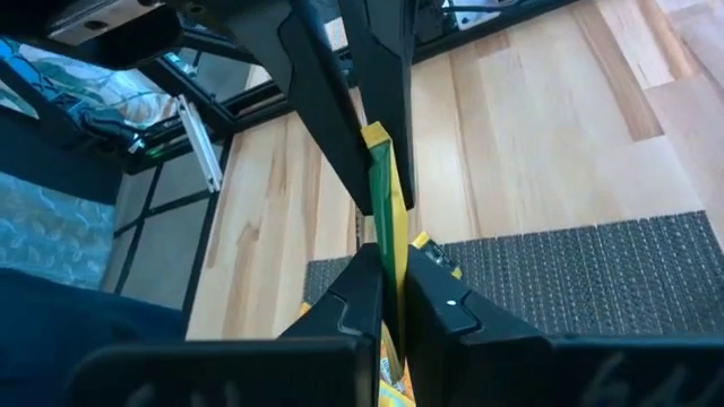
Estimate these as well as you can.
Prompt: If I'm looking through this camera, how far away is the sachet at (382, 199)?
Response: 0.089 metres

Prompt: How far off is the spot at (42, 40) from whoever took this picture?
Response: 0.116 metres

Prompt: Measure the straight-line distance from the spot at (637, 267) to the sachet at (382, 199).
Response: 0.281 metres

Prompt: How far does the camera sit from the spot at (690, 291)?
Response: 0.255 metres

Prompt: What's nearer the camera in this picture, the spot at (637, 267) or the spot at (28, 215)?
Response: The spot at (637, 267)

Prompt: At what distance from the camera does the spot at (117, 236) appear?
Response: 2.296 metres

